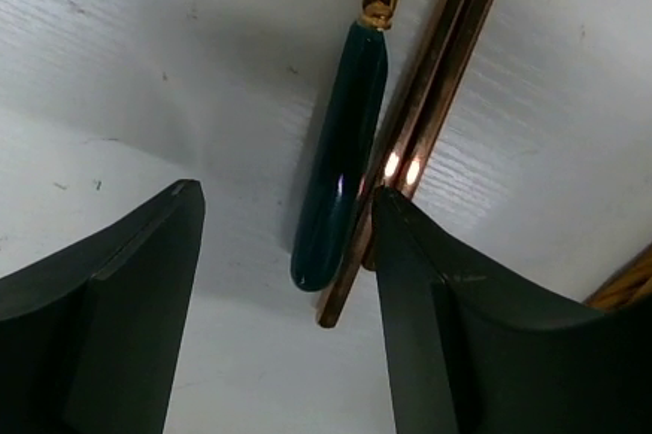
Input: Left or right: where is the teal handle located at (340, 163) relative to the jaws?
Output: The teal handle located at (340, 163)? right.
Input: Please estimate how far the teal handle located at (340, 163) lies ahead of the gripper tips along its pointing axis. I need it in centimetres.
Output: That'd be 0.7 cm.
